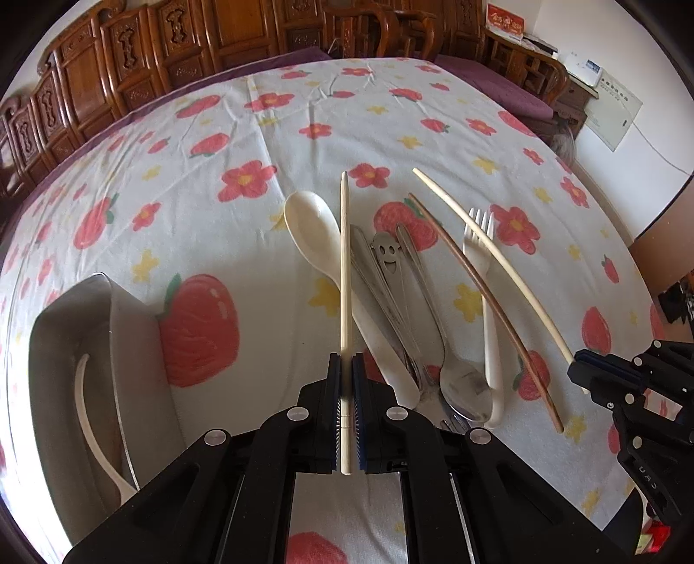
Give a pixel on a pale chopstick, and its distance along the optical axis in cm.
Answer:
(344, 277), 14.3 cm

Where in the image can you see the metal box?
(73, 346)

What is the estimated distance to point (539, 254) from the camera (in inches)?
7.32

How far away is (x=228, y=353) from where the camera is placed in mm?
148

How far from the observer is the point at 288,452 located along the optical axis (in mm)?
66

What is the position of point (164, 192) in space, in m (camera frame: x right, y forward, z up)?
(-0.184, 0.209, 0.104)

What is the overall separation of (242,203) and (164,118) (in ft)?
1.069

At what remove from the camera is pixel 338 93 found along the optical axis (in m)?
0.294

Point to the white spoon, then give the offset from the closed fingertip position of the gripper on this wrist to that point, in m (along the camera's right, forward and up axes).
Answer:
(312,230), offset (-0.023, 0.044, 0.078)

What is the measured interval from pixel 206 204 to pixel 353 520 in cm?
25.6

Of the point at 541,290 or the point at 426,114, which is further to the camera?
the point at 426,114

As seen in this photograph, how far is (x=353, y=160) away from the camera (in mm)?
222

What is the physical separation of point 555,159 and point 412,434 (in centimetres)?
42.2

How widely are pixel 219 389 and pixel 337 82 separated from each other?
0.426 m

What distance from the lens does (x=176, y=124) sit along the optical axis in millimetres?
276

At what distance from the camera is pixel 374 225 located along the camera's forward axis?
189 millimetres

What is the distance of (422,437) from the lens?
6.9 cm

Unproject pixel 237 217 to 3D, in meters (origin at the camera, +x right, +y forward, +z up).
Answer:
(-0.086, 0.192, 0.061)

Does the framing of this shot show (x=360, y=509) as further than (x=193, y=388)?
No

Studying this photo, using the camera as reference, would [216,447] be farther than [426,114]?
No
